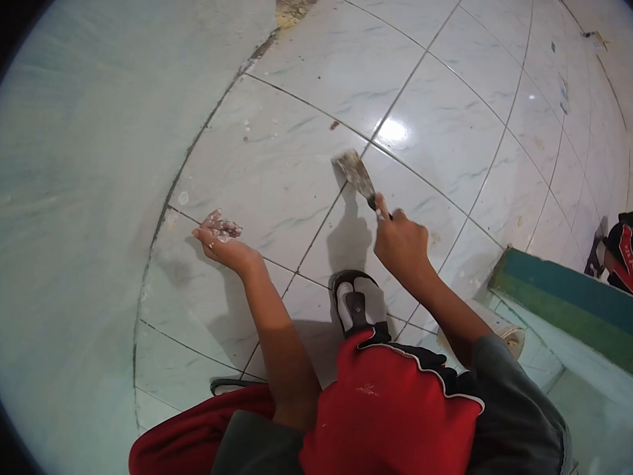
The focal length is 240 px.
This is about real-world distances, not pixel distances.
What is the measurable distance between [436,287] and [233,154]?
0.411 m

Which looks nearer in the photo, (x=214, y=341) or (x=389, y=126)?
(x=389, y=126)

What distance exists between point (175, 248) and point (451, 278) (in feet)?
2.079

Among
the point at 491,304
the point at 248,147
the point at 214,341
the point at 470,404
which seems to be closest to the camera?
the point at 470,404

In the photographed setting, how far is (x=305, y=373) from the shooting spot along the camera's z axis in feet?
1.059

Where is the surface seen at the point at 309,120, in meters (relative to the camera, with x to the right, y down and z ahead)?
(-0.016, -0.219, 0.421)

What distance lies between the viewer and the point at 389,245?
34.1 cm

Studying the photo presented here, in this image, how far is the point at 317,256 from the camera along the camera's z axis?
0.476 metres

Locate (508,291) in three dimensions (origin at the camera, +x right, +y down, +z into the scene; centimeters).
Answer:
(48.7, 13.9, 46.9)

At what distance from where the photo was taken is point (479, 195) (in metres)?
0.494

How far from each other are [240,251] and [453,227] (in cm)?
45.7

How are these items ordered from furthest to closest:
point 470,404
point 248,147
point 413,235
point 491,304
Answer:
point 491,304 > point 248,147 > point 413,235 > point 470,404

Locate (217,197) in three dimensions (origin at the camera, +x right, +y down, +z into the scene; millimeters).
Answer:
(-186, -74, 429)

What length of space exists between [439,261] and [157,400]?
0.889 m

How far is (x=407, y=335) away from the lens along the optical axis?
550 mm

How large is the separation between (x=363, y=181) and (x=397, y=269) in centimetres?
17.1

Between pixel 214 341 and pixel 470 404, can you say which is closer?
pixel 470 404

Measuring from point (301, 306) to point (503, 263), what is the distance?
0.547 meters

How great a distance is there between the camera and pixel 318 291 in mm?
490

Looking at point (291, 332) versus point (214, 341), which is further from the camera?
point (214, 341)

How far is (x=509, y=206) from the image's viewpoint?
0.509m

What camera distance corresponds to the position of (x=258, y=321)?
0.330m

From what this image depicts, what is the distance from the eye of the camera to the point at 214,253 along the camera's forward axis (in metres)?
0.339
